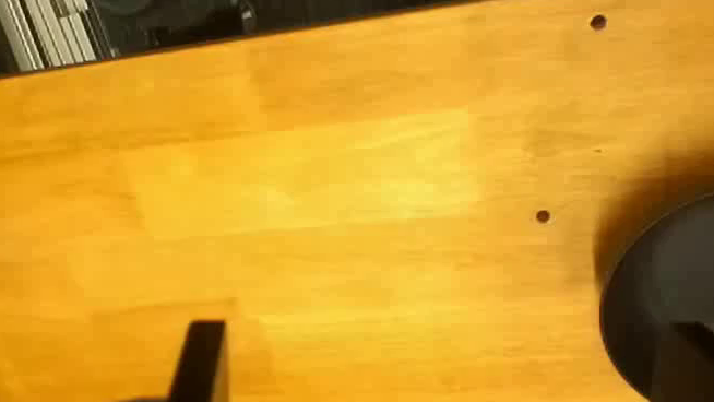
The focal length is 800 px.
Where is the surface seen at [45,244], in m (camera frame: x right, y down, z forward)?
(-0.269, 0.037, 0.673)

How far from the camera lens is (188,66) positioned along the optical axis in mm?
586

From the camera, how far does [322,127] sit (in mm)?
584

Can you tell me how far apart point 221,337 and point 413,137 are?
17.41 inches

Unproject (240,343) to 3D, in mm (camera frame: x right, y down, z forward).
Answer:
(-100, 122, 676)

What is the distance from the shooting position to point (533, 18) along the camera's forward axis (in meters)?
0.529

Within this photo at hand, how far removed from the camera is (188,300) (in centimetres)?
66.8

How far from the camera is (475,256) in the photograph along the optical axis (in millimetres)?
602

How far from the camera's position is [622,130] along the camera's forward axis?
54.6 centimetres

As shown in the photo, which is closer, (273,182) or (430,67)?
(430,67)

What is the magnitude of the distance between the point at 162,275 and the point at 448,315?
239 mm

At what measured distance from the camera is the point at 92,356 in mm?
714

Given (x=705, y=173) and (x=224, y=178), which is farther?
(x=224, y=178)

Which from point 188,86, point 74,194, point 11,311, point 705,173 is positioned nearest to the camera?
point 705,173

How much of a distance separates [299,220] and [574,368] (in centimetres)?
24.2

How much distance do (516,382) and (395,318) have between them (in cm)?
10.9

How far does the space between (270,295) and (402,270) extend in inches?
4.45

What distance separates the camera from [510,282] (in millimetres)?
605

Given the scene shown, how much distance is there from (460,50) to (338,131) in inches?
4.00

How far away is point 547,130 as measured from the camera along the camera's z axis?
0.555 m

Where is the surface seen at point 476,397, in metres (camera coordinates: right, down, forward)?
(0.097, 0.160, 0.652)

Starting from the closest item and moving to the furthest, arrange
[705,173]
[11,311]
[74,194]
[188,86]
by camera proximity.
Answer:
[705,173]
[188,86]
[74,194]
[11,311]

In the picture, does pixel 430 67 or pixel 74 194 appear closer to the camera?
pixel 430 67
